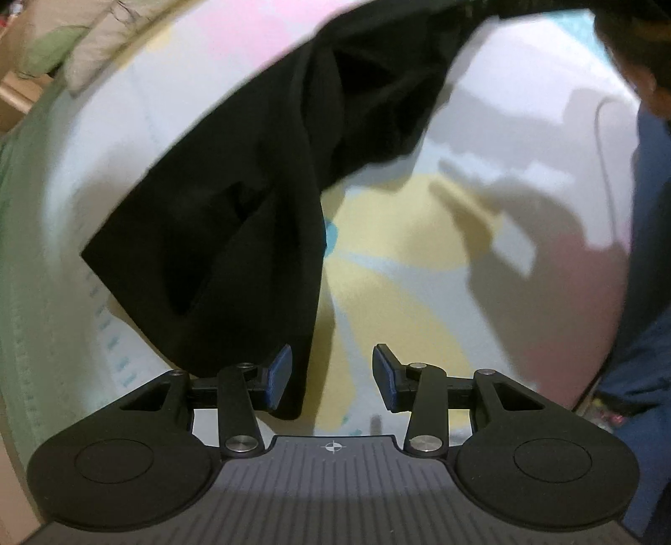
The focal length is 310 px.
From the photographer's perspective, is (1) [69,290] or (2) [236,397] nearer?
(2) [236,397]

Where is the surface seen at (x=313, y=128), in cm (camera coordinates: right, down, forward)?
(-1.5, -11.5, 22.0)

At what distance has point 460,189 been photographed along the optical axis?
21.0 cm

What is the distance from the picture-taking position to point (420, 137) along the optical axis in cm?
22.5

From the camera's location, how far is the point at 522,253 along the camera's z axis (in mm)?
193

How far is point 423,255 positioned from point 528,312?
8.6cm

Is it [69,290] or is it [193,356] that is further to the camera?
[69,290]

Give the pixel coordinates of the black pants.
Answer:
(252, 218)

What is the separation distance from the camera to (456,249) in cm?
20.4

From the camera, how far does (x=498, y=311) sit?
19.1 centimetres

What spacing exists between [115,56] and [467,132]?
648mm

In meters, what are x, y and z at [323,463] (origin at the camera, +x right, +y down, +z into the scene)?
(-0.002, 0.038, 0.057)

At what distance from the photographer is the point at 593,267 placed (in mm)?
179

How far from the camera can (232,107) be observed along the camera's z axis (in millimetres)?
244

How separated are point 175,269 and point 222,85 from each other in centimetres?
21.4

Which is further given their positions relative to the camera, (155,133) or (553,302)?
(155,133)

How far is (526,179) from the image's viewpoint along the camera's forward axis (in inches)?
7.87

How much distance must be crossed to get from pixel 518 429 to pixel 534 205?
0.198m
